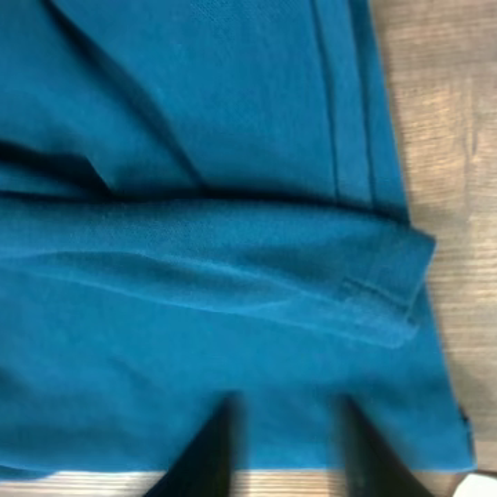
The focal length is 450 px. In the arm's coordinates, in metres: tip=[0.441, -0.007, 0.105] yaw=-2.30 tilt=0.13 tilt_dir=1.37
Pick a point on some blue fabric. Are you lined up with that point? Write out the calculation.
Blue fabric: at (142, 249)
Spot straight below the gripper: (325, 214)
Offset right in the picture ≈ -0.077 m
Offset up in the picture ≈ -0.015 m
Picture right, in the arm's axes = (cos(yaw), sin(yaw)) = (cos(-2.30), sin(-2.30)) = (-0.666, -0.746)
Picture up, in the arm's axes = (-sin(yaw), cos(yaw)) = (0.746, -0.666)
Move = offset right · picture right + offset up · picture up = -0.077 · (-0.666, -0.746) + (-0.015) · (0.746, -0.666) = (0.040, 0.067) m
Goal = tip + move = (0.441, -0.007) + (0.040, 0.067) = (0.481, 0.060) m
Distance to move = √(0.040² + 0.067²) = 0.078 m
Lined up (within 0.02 m)? 0.078 ≥ 0.02, so no
